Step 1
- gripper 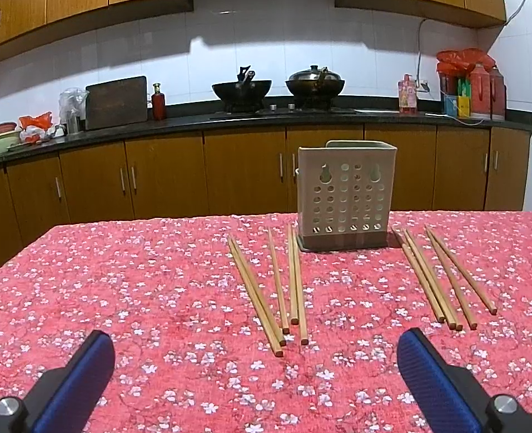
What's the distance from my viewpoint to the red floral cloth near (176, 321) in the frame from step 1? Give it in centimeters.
33.0 centimeters
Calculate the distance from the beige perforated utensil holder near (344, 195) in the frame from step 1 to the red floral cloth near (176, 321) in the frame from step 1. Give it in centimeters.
27.1 centimeters
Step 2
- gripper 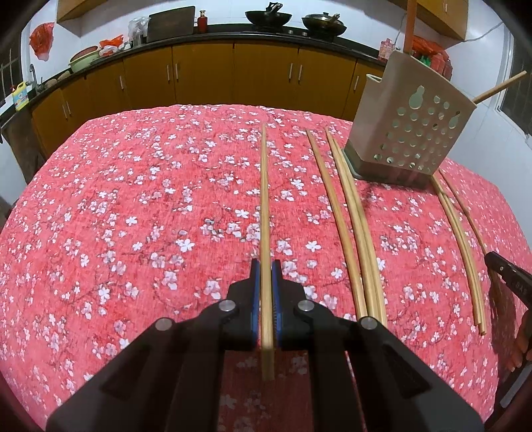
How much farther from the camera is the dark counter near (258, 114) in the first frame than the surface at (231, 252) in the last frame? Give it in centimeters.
152.7 centimeters
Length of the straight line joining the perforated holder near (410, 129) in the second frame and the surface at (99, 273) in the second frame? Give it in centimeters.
30.3 centimeters
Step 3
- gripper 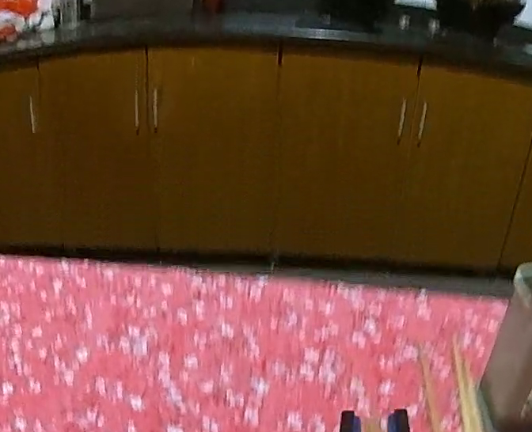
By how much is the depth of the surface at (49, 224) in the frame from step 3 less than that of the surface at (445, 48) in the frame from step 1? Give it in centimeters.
36.7 centimeters
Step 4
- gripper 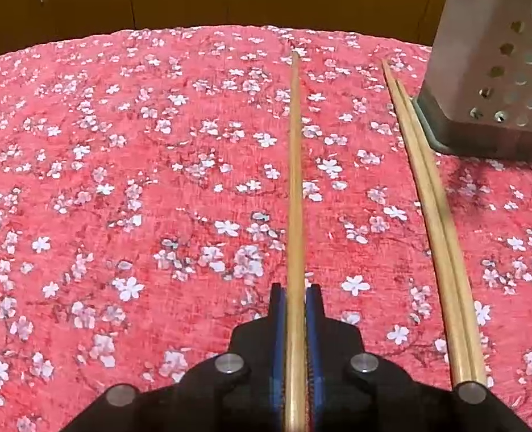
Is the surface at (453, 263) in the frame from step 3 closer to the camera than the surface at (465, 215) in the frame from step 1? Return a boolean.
false
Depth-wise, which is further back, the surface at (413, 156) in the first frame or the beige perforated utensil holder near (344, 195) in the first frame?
the surface at (413, 156) in the first frame
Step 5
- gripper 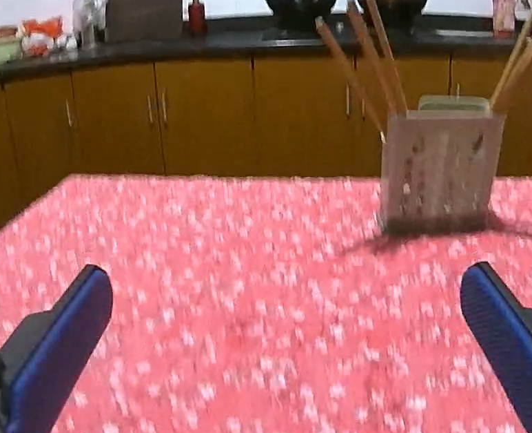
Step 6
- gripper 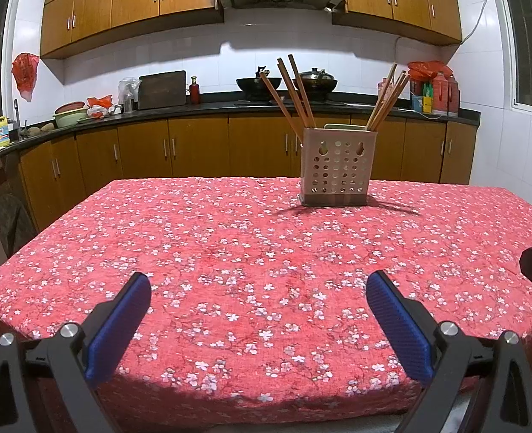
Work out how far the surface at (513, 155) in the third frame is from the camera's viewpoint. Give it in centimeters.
134.9 centimeters
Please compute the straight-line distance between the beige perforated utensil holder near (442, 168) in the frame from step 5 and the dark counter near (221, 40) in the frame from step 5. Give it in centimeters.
144.2 centimeters
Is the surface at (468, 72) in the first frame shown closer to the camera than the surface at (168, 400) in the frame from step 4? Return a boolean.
false
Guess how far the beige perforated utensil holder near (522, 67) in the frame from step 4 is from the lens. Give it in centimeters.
13.7 centimeters
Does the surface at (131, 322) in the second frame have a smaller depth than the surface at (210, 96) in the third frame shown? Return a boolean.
true
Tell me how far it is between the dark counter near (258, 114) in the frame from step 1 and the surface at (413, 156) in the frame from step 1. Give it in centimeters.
82.4 centimeters
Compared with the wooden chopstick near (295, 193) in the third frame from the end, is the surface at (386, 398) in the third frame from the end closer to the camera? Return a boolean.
true
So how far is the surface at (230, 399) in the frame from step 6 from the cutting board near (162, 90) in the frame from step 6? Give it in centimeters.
222.0 centimeters
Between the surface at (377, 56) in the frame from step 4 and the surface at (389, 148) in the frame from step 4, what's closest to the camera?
the surface at (389, 148) in the frame from step 4
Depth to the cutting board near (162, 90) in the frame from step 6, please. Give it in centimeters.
185.7 centimeters
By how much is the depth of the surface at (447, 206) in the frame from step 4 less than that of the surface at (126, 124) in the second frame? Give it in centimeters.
9.7 centimeters
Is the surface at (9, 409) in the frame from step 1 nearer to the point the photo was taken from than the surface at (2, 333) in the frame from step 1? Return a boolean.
true
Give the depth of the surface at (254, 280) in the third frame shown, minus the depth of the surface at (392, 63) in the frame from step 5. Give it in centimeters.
7.0 centimeters
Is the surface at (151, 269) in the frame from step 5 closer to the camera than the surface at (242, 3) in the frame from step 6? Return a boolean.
true
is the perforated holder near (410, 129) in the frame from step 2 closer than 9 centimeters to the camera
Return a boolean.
false
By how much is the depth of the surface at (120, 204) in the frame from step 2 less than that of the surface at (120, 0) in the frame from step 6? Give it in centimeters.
106.5 centimeters
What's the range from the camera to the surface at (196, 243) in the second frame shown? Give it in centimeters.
14.0 centimeters
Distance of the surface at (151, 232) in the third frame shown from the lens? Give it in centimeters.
161.9 centimeters
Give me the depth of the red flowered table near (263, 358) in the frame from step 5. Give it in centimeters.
32.1 centimeters
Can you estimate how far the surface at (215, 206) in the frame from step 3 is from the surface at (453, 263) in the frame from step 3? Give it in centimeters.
81.3 centimeters
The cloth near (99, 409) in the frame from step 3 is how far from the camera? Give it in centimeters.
31.1 centimeters
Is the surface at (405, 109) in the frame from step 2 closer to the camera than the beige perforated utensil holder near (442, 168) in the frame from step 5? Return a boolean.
true
